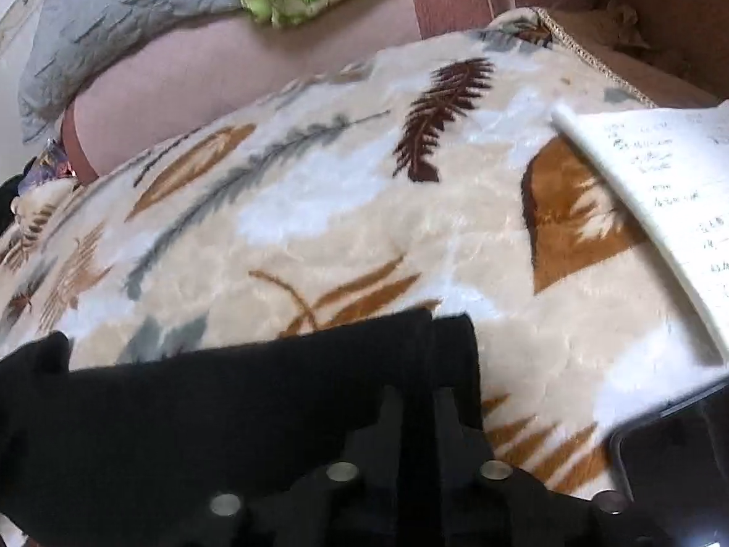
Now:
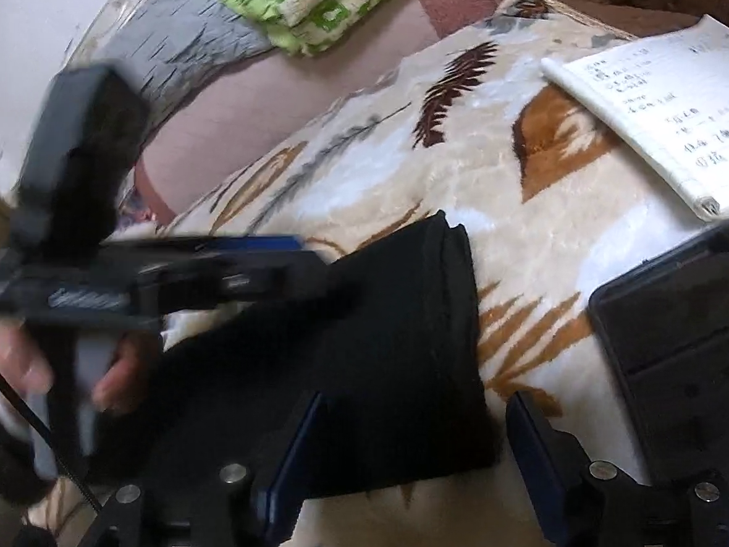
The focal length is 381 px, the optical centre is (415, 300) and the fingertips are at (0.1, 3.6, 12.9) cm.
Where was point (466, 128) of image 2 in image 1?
[464, 170]
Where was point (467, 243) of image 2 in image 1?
[473, 341]
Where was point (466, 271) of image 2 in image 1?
[472, 380]
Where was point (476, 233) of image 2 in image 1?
[481, 324]
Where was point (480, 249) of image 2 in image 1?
[486, 347]
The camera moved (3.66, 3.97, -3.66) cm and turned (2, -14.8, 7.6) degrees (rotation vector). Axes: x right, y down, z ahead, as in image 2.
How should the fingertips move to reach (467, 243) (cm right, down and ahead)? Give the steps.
In image 1: (473, 341)
Lens distortion: small
Corrected for the turn = (473, 341) rotated by (-2, 14.8, -7.6) degrees = (587, 343)
Shift in x = 587 - 467 = 120 px
Pixels from centre = 587 - 415 = 172 px
Depth = (focal length * move right - pixels from centre * move ahead) / shift = (381 * 3.66 - 172 * (-3.66)) / 120 = (1394.46 - (-629.52)) / 120 = 2023.98 / 120 = 16.9 cm
Right of the camera = (x - centre x) * depth / focal length = (467 - 415) * 16.9 / 381 = 2.3 cm
Down from the camera = (y - centre y) * depth / focal length = (243 - 300) * 16.9 / 381 = -2.5 cm
Offset = (right, down, depth) - fingertips = (2.3, -2.5, 16.9) - (0.1, 3.6, 12.9) = (2.2, -6.1, 4.0) cm
Would the fingertips close on that exact spot? no
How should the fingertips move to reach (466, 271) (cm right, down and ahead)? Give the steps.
In image 1: (472, 380)
Lens distortion: small
Corrected for the turn = (472, 380) rotated by (-2, 14.8, -7.6) degrees = (592, 385)
Shift in x = 592 - 466 = 126 px
Pixels from centre = 592 - 415 = 177 px
Depth = (focal length * move right - pixels from centre * move ahead) / shift = (381 * 3.66 - 177 * (-3.66)) / 126 = (1394.46 - (-647.82)) / 126 = 2042.28 / 126 = 16.2 cm
Right of the camera = (x - centre x) * depth / focal length = (466 - 415) * 16.2 / 381 = 2.2 cm
Down from the camera = (y - centre y) * depth / focal length = (271 - 300) * 16.2 / 381 = -1.2 cm
Offset = (right, down, depth) - fingertips = (2.2, -1.2, 16.2) - (0.1, 3.6, 12.9) = (2.1, -4.8, 3.3) cm
Would the fingertips close on that exact spot? no
